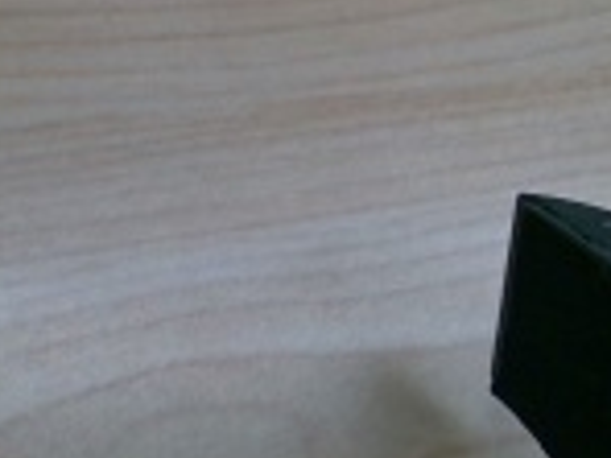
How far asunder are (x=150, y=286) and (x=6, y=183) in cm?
2.4

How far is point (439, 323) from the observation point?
122 millimetres

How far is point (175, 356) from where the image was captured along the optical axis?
11.0 cm

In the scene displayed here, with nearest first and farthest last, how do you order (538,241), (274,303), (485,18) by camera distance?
(538,241) → (274,303) → (485,18)

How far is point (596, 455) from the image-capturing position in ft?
0.287

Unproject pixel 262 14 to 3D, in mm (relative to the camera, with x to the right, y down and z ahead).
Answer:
(-7, -32, 136)

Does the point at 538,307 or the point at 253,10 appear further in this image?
the point at 253,10

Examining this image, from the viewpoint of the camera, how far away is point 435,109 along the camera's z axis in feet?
0.449

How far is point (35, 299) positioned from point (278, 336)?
0.031 m

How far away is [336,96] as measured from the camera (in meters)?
0.133

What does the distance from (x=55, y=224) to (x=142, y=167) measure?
0.015 metres

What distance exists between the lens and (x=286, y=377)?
113mm

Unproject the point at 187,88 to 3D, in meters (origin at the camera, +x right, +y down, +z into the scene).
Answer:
(-0.017, -0.020, 0.127)

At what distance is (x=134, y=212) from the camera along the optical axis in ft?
0.382

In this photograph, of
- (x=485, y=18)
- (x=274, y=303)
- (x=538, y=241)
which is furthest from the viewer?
(x=485, y=18)

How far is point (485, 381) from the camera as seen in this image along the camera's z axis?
0.394 feet

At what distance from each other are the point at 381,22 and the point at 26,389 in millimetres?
77

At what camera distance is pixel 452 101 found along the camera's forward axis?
5.45 inches

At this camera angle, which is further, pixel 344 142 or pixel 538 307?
pixel 344 142

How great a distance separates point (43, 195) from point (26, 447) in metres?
0.033

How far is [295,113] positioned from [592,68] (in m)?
0.049

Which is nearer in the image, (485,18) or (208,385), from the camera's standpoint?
(208,385)

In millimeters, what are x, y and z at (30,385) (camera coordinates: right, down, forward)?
(-32, 19, 103)
